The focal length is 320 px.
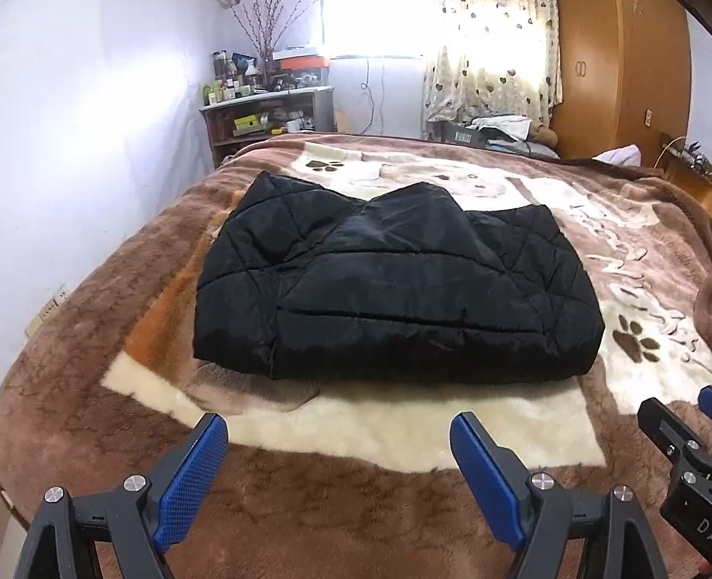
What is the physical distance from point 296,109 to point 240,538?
79.84 inches

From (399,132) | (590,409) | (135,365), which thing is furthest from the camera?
(399,132)

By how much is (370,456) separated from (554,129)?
7.161 feet

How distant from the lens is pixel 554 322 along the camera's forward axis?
1.130 feet

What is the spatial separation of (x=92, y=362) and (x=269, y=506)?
1.155 feet

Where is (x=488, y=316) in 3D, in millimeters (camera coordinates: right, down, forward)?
(150, 27, 340)

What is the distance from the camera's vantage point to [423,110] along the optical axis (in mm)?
1808

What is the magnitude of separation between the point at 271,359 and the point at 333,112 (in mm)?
2004

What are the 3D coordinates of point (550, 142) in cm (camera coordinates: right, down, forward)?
(117.0, -92.2, 151.8)

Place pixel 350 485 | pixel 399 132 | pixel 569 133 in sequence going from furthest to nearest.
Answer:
pixel 399 132, pixel 569 133, pixel 350 485

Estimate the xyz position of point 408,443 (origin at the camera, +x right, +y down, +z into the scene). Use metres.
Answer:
(0.059, 0.165, 0.314)

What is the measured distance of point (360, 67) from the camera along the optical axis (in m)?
1.749

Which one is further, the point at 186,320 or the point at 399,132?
the point at 399,132

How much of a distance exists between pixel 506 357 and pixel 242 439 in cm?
31.6

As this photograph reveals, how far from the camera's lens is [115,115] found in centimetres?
99.2

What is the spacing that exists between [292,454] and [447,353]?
0.663 feet

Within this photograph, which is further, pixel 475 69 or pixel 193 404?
pixel 475 69

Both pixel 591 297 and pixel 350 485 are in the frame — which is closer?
pixel 350 485

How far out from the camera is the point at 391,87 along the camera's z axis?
1801 mm

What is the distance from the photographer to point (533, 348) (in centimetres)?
32.9

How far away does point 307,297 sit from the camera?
348 mm

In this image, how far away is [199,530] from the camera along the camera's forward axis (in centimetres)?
21.3

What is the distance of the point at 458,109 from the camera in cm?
171.0
